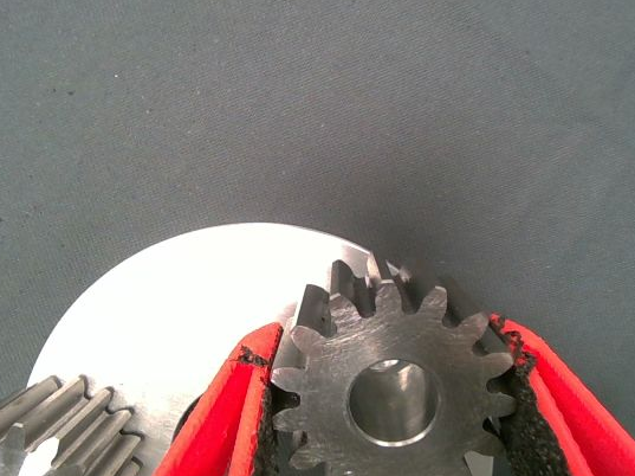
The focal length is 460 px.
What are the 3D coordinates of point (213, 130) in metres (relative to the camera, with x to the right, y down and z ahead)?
(-0.029, -0.030, 0.127)

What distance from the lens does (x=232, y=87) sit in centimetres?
12.5

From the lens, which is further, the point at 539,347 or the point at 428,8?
the point at 428,8

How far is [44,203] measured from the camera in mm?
130

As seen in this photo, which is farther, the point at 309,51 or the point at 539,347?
the point at 309,51

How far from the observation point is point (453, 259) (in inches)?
5.19

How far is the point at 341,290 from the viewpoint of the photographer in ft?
0.255

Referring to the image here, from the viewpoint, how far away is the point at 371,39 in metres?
0.123

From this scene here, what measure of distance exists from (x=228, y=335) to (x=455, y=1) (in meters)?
0.112

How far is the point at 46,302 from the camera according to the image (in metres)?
0.134

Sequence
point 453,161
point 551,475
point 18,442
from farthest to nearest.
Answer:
1. point 453,161
2. point 18,442
3. point 551,475

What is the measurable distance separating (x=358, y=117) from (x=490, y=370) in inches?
3.06

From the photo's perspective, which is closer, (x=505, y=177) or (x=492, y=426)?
(x=492, y=426)

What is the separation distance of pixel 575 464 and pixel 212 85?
116mm

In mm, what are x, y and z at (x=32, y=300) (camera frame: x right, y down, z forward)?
(-81, 17, 134)

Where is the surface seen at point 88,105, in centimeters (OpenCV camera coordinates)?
(-6.3, -3.6, 12.6)

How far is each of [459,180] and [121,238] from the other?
0.098m

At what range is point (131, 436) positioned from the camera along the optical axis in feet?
0.424

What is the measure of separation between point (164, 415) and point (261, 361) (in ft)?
0.218

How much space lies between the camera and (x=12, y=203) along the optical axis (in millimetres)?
130

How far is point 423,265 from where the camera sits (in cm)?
8.6

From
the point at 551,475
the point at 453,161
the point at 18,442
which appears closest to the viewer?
the point at 551,475

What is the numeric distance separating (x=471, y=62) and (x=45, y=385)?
145mm
